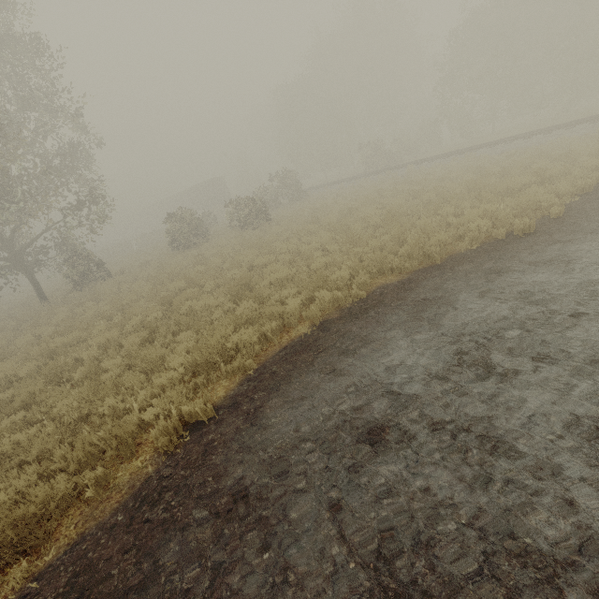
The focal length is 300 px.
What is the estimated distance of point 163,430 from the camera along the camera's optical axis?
466 cm

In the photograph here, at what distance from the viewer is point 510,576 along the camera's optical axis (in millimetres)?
2393

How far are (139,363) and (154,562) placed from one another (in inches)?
165

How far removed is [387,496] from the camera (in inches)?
125

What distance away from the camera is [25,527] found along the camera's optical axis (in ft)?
12.2

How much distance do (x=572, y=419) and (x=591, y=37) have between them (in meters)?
34.1

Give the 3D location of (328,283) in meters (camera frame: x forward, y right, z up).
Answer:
(7.46, 0.73, 0.41)

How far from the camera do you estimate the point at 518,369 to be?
13.7 ft

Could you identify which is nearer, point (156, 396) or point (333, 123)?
point (156, 396)

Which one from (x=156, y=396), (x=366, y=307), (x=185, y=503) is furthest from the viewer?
(x=366, y=307)

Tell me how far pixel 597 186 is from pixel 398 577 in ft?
41.2

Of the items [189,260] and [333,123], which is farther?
[333,123]

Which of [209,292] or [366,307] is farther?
[209,292]

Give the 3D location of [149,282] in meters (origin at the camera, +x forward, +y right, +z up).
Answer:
(14.55, -7.30, 0.84)

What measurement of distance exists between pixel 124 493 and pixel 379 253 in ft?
23.8

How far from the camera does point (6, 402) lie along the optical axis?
728 cm

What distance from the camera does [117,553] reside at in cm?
345

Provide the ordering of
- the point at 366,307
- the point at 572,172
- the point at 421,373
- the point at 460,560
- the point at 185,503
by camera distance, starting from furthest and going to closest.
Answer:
the point at 572,172 > the point at 366,307 > the point at 421,373 > the point at 185,503 > the point at 460,560

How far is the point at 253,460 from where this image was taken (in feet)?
13.4

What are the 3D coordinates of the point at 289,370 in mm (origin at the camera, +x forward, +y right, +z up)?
(5641, -185, -1331)

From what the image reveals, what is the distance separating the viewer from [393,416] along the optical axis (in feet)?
13.3

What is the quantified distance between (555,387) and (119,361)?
27.5ft

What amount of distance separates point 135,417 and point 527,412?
228 inches
